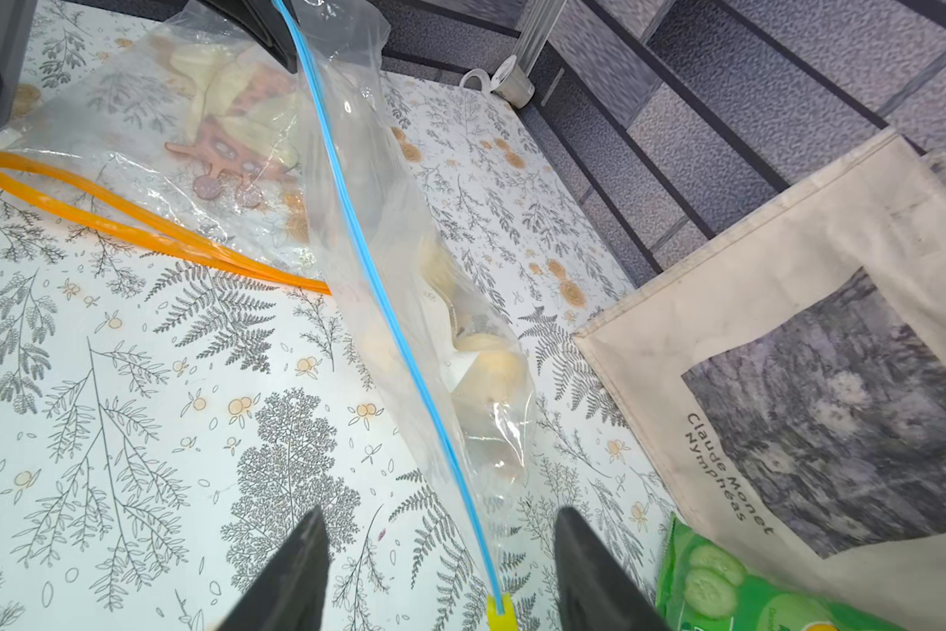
From the camera's view, to catch the blue zip strip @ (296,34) before it topples sideways into the green crisp packet @ (739,623), put the support on its right or left side?
Options: left | right
right
Taking error as where the robot ended minus where it should be, in image x increasing rightward: if it should be at the green crisp packet @ (739,623) but ended at the blue zip strip, is the error positive or negative?
Options: negative | positive
negative
If a printer prints this photo starting from its bottom edge, which of the green crisp packet @ (739,623) or the blue zip strip gets printed first?
Options: the green crisp packet | the blue zip strip
the green crisp packet
If this photo were printed mirror-reversed across a two-page spread, which page would the canvas tote be on, right or left?
Options: right | left
left
